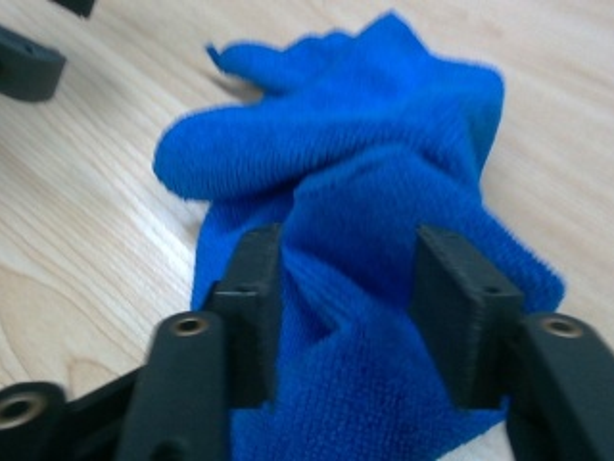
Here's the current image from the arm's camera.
what is distance of the spot at pixel (601, 229) to the camera
[A] 5.9 cm
[B] 17.6 cm
[C] 10.2 cm
B
So how far away from us is the spot at pixel (175, 41) in this picture?
[A] 24.2 cm
[B] 38.6 cm
[C] 61.6 cm
A
Calculate the distance from the spot at pixel (246, 83) to the spot at pixel (601, 229).
[A] 31.8 cm
[B] 18.2 cm
B
Quick one: how much further out is the spot at pixel (116, 143) than the spot at pixel (118, 387)?
[A] 7.0 cm
[B] 26.3 cm
[C] 50.9 cm
[D] 13.6 cm
D
Between the spot at pixel (118, 387) and the spot at pixel (116, 143), how far is it?
[A] 16.3 cm
[B] 23.1 cm
A
Distance of the spot at pixel (609, 98) from the lens?
[A] 217.5 cm
[B] 101.5 cm
[C] 47.3 cm
[D] 22.1 cm
D
how far away is the spot at pixel (246, 83) from the camera in this shot
[A] 22.3 cm
[B] 33.1 cm
A
